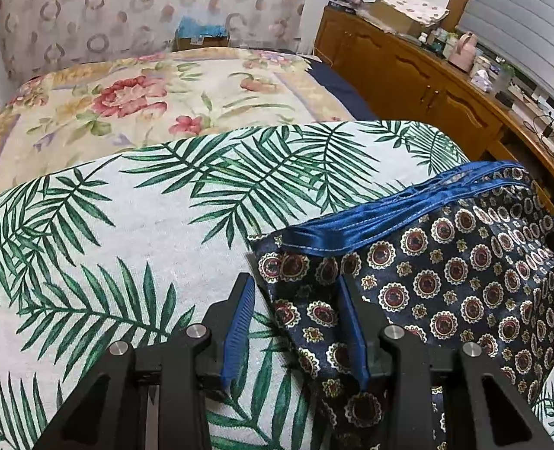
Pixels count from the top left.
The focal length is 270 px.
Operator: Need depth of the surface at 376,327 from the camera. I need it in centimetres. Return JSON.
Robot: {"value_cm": 7.9}
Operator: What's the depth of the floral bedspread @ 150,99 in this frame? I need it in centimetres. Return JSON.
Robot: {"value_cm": 66.2}
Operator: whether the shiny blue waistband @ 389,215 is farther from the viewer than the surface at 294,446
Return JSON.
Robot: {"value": true}
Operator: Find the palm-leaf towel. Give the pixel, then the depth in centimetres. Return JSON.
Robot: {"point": [129, 237], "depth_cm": 12.7}
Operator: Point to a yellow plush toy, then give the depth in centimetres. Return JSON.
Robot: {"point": null, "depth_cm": null}
